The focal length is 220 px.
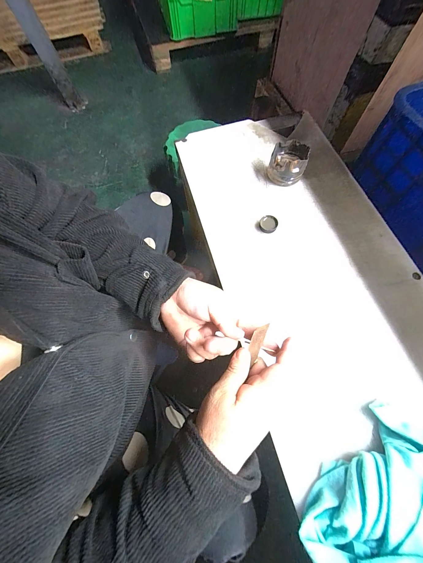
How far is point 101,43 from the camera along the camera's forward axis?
1.558 metres

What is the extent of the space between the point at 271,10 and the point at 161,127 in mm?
1403

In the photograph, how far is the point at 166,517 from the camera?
0.178m

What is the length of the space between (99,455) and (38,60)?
2.311 meters

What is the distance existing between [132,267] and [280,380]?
0.264 meters

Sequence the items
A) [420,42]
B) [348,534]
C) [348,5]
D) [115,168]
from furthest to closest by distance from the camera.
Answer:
1. [115,168]
2. [348,5]
3. [420,42]
4. [348,534]

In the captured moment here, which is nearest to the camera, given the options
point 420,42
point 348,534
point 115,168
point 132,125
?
point 348,534

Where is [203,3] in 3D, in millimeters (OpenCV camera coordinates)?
(-45, -1615, 1256)

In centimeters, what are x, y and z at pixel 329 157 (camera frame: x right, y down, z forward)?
(23.6, -24.9, 43.3)

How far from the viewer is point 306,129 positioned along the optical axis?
0.455m

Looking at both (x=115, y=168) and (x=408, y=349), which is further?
(x=115, y=168)

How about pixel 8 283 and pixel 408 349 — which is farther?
pixel 408 349

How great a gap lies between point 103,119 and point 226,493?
1.828 metres

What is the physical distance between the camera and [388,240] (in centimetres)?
35.7

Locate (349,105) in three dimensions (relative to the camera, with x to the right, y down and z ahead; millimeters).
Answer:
(303, -387, 475)

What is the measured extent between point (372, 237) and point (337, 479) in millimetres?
342

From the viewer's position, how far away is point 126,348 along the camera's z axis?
284mm

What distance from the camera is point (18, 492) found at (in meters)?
0.147

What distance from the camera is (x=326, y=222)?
14.92 inches

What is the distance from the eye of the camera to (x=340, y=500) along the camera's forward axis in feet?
0.734

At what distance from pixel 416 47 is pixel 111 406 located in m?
0.952

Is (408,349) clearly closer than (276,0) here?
Yes

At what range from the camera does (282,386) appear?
0.320 m
